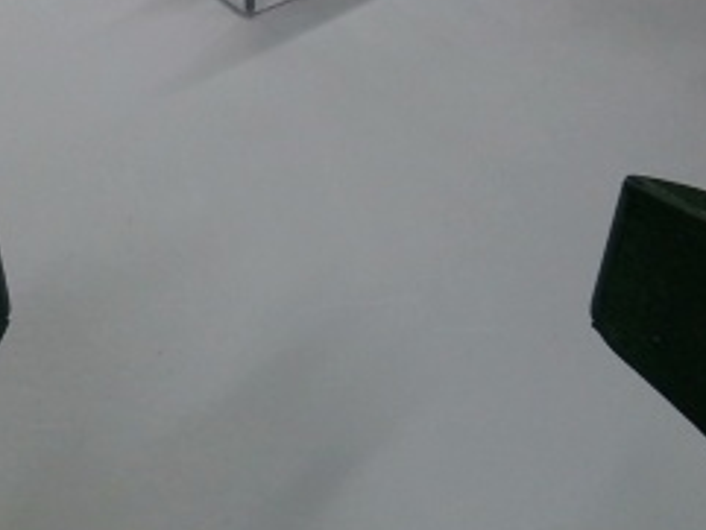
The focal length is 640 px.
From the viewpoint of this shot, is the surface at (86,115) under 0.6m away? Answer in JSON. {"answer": true}
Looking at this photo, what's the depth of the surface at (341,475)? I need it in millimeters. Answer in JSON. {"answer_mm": 193}
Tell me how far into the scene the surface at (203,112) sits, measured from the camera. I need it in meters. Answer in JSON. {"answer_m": 0.28}
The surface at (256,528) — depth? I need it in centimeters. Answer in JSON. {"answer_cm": 18}
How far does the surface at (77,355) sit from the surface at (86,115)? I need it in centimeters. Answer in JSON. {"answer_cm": 12}
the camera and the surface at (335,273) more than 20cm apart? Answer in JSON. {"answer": true}
